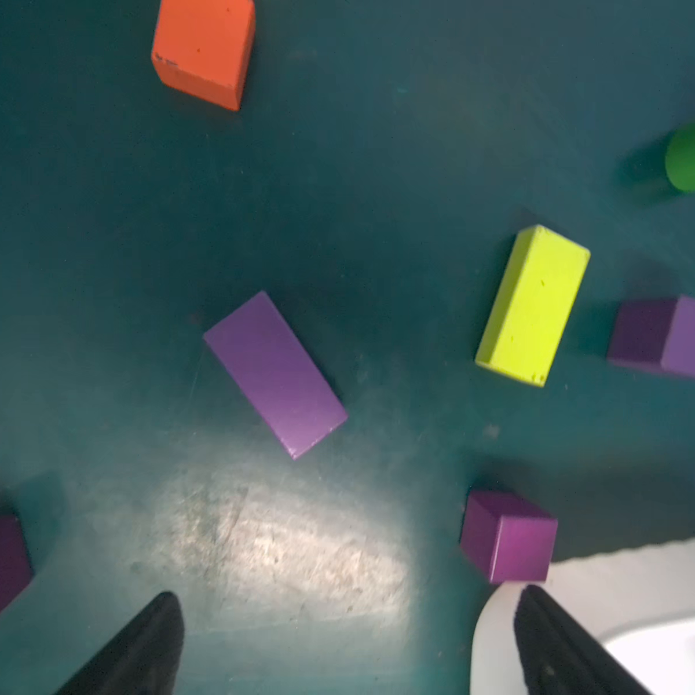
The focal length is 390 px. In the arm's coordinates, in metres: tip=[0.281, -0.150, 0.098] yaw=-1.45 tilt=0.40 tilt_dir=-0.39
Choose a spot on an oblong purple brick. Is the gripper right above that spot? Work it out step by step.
Oblong purple brick: at (275, 374)
Spot straight below the gripper: (310, 469)
Error right in the picture ≈ -0.014 m
Error up in the picture ≈ 0.043 m
Picture right, in the arm's axes = (cos(yaw), sin(yaw)) = (cos(-1.45), sin(-1.45)) = (0.121, -0.993)
Picture up, in the arm's axes = (-sin(yaw), cos(yaw)) = (0.993, 0.121)
Move = error right * picture right + error up * picture up = -0.014 * (0.121, -0.993) + 0.043 * (0.993, 0.121) = (0.041, 0.019) m
Goal = tip + move = (0.281, -0.150) + (0.041, 0.019) = (0.322, -0.131) m
Distance to move = sqrt(0.041^2 + 0.019^2) = 0.045 m
Lined up (within 0.02 m)? 0.045 >= 0.02, so no
